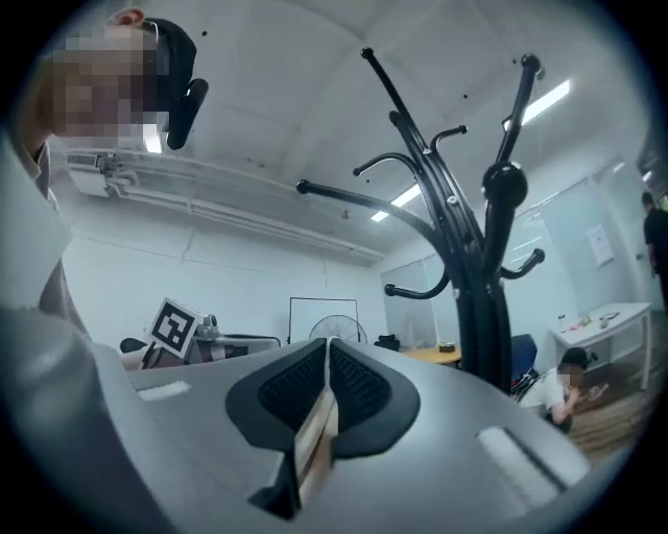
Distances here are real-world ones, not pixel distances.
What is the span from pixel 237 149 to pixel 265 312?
2560 mm

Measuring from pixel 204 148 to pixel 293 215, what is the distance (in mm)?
1915

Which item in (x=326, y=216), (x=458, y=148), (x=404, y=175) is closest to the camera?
(x=458, y=148)

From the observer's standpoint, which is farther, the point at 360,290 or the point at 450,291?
the point at 360,290

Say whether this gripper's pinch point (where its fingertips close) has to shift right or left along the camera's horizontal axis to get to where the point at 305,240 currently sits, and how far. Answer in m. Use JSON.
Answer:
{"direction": "left", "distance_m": 0.431}

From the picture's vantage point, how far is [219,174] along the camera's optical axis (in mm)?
1905

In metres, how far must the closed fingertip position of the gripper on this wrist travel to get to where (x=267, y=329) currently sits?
2.411

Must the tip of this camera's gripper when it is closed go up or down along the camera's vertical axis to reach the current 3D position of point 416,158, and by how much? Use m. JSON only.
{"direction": "up", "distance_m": 0.219}

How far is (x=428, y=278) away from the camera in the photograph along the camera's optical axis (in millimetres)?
2558

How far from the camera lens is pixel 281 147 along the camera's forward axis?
2042 millimetres

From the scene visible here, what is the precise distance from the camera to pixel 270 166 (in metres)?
2.311

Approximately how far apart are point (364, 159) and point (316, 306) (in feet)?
8.160

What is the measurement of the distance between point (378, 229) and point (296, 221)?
1.950 meters

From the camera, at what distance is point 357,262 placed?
3.606m

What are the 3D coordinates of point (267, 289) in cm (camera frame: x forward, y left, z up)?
(233.3, 99.4, -42.4)

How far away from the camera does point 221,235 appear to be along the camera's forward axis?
86.58 inches

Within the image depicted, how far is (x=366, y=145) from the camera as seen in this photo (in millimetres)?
2068

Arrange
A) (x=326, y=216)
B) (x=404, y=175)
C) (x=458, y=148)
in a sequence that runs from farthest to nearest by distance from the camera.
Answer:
1. (x=326, y=216)
2. (x=404, y=175)
3. (x=458, y=148)

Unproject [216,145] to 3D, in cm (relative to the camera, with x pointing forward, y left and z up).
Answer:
(174.7, 175.6, 178.7)

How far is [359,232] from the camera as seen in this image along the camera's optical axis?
3567 millimetres

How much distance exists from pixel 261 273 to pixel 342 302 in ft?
4.621

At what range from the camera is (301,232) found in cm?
240.8

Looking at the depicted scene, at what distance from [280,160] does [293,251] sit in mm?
1596

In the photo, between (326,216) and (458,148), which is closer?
(458,148)

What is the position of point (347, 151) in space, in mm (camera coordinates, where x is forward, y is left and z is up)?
(2173, -243, 1740)

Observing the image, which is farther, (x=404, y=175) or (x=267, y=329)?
(x=404, y=175)

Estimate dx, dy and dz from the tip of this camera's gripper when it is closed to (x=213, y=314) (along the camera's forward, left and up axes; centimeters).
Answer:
(167.2, 158.9, -65.4)
